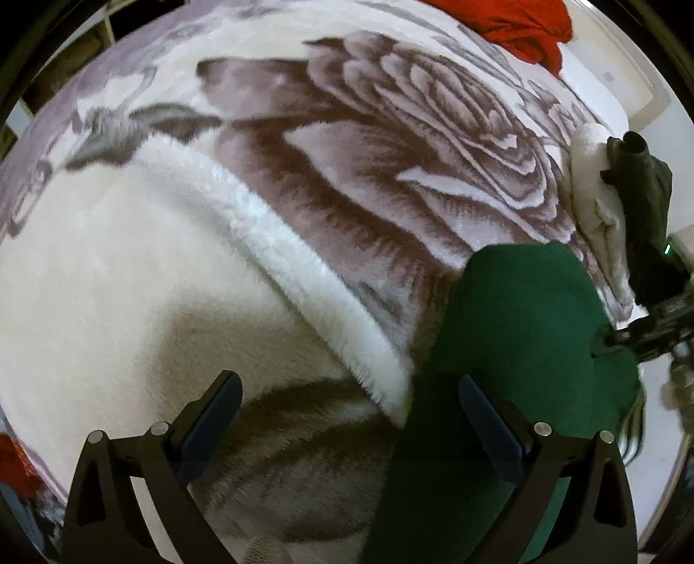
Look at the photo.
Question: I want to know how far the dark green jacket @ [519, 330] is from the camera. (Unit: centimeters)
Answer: approximately 10.8 centimeters

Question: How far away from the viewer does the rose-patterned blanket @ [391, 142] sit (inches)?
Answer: approximately 7.6 inches

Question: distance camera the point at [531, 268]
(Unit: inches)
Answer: approximately 4.7 inches

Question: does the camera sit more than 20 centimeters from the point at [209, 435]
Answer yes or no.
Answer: no

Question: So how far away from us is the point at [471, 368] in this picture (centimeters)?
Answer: approximately 10.9 centimeters

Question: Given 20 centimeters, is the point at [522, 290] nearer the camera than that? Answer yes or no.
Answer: yes

